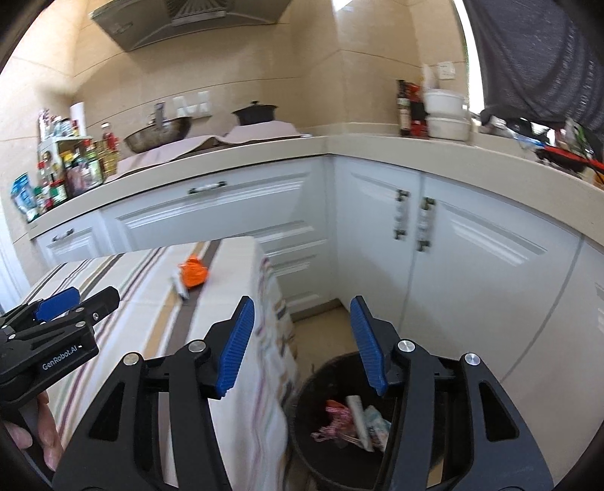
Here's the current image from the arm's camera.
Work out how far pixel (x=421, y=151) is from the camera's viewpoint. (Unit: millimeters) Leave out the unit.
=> 366
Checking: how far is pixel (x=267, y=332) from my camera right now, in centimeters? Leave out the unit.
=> 35.3
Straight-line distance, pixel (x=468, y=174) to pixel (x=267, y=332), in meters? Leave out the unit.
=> 0.408
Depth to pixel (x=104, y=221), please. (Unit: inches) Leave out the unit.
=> 21.7
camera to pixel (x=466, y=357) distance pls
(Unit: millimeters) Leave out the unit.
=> 63
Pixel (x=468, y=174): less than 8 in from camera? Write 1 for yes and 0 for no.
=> 0
